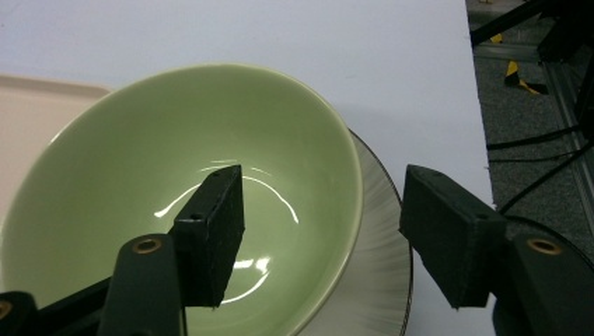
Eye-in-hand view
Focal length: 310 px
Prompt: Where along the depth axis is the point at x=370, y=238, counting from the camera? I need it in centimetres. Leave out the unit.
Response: 14.7

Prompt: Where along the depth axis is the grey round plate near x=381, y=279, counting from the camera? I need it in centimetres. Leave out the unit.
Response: 13.4

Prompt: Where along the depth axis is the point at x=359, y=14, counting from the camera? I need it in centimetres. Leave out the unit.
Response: 26.0

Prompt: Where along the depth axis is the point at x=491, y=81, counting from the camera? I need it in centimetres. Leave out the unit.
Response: 125.6

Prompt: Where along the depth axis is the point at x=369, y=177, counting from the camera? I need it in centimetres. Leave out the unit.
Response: 15.3

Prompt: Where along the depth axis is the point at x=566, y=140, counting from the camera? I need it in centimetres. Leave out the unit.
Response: 109.3

